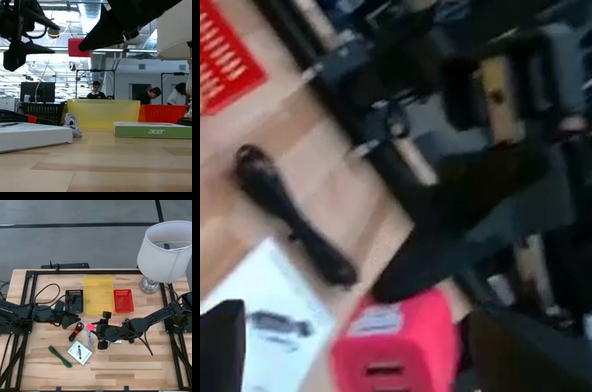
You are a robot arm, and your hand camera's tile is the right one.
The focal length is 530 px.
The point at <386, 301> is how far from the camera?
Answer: 7 inches, roughly.
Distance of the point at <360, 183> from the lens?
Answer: Roughly 24 inches.
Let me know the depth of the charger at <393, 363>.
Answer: Close to 6 inches.
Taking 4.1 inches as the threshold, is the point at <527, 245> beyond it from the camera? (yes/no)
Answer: yes
